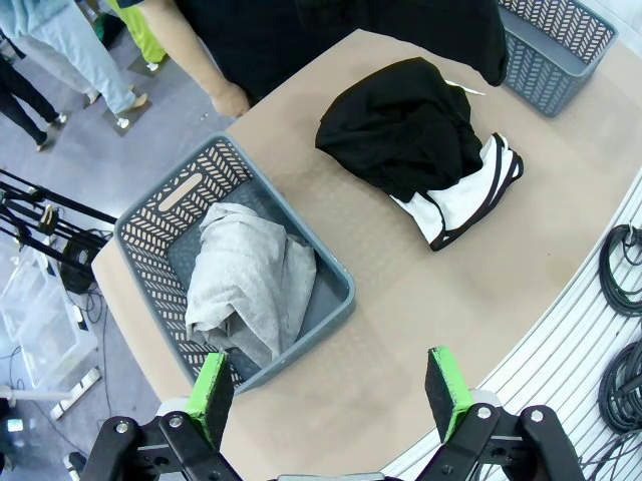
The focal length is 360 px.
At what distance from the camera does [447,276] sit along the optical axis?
0.485 meters

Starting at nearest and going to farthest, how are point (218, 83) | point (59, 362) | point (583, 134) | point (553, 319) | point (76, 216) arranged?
1. point (583, 134)
2. point (553, 319)
3. point (218, 83)
4. point (59, 362)
5. point (76, 216)

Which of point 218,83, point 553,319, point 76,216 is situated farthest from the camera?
point 76,216

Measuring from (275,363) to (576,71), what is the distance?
0.736 metres

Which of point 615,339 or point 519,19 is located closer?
point 615,339

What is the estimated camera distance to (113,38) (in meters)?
2.389

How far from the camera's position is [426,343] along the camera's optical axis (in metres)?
0.465

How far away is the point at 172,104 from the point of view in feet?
6.334

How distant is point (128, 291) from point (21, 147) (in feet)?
9.770

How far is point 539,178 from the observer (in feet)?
1.622

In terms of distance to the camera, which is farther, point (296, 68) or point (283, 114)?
point (296, 68)

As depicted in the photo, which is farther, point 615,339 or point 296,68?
point 296,68

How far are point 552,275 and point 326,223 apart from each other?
0.349 meters

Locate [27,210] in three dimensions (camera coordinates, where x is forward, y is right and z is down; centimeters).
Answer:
(96.4, -102.0, -10.6)

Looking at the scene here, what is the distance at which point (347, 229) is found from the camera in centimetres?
53.5

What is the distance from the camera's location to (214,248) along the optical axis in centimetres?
46.1

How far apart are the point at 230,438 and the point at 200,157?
1.372 feet

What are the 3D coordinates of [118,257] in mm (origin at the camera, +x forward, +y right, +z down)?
(611, -380, 29)

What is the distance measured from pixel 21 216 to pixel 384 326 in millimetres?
1581

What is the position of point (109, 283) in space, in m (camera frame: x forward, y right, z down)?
(0.598, -0.395, 0.078)

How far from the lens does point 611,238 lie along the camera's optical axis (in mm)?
556

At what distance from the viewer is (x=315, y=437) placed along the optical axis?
0.456m

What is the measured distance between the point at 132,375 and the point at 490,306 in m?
1.606
